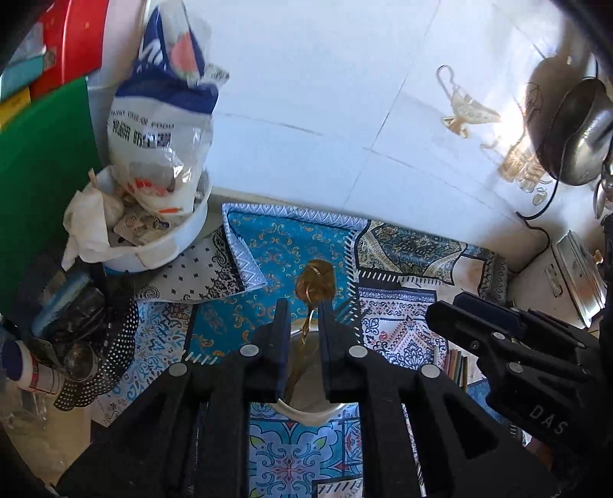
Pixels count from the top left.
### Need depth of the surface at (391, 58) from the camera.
Somewhere near 0.191 m.

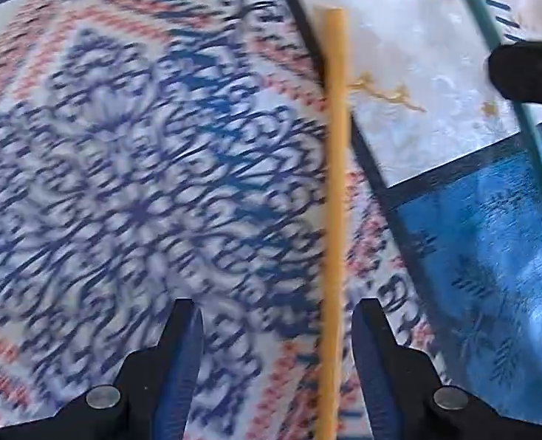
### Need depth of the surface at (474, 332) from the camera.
Somewhere near 0.148 m.

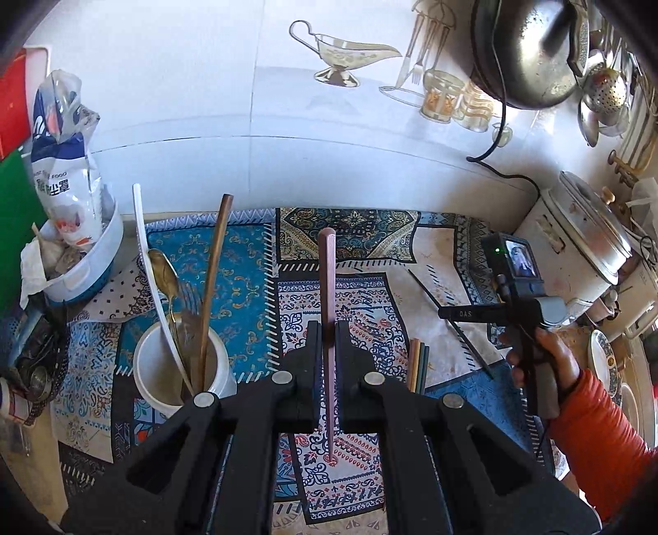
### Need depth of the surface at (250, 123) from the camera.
Somewhere near 0.271 m.

